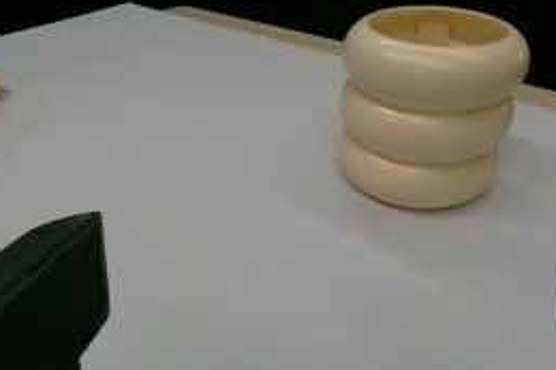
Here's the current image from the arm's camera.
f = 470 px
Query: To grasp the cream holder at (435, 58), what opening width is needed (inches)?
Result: 3.7 in
